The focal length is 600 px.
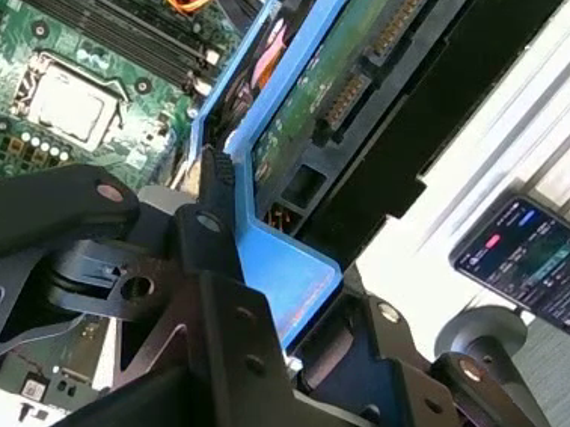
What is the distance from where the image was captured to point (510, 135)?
46.5 centimetres

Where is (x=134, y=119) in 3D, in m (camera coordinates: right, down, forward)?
(-0.105, -0.065, 0.416)

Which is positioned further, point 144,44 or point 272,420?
point 144,44

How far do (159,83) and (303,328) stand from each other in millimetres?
307

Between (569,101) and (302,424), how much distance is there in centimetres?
44.4

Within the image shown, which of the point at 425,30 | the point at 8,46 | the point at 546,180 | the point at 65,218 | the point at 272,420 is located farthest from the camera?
the point at 546,180

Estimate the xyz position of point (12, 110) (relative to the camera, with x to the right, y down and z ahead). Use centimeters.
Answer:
(-18.9, -7.2, 40.2)

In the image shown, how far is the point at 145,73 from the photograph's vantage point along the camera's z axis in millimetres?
402

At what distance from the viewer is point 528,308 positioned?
1.732 feet

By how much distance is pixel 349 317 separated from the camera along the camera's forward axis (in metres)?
0.130

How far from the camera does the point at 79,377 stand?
0.377m

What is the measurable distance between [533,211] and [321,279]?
395 millimetres

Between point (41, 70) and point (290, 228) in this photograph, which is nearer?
point (290, 228)

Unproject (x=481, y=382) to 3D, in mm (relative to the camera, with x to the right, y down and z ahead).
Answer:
(38, 33, 119)

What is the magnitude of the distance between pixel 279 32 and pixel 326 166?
0.087 m

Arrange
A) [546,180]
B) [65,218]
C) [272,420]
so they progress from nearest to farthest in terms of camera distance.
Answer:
[272,420] < [65,218] < [546,180]

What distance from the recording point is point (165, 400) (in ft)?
0.245

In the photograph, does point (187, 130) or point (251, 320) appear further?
point (187, 130)

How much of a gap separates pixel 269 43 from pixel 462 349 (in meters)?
0.411

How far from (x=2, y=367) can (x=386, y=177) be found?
0.297 m

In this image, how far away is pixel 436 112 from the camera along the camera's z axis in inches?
4.85

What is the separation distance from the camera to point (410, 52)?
0.393 ft

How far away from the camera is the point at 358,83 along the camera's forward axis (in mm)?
125
